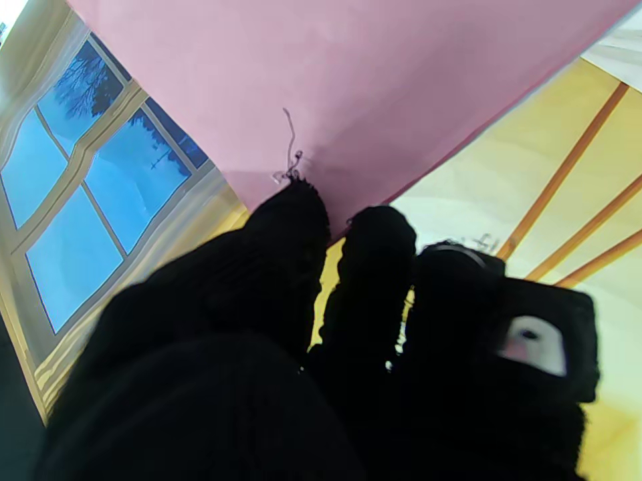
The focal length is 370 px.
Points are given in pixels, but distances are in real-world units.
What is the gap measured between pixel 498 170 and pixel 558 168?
0.213ft

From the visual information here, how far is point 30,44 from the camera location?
855mm

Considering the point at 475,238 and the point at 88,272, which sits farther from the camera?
the point at 88,272

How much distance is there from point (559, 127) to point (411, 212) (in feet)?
0.657

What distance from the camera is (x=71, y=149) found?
0.723 meters

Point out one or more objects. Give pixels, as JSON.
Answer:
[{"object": "pink sheet", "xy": [345, 86]}]

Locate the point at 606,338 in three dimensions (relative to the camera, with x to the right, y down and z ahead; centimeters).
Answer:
(30.1, 10.4, 39.7)

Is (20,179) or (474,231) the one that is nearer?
(474,231)

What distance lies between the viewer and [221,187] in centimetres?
56.8

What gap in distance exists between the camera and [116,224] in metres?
0.639

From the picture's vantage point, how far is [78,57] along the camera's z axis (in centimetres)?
77.4

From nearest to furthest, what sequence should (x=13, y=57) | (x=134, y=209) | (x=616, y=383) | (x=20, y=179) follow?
(x=616, y=383)
(x=134, y=209)
(x=20, y=179)
(x=13, y=57)

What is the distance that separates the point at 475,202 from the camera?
45.2cm

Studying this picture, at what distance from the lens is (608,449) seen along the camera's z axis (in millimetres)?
384

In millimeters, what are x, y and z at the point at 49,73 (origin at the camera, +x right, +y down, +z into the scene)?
(-624, -384, 804)

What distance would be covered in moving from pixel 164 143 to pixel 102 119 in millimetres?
191

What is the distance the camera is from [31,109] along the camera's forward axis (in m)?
0.805

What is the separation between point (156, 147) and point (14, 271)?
0.422 metres
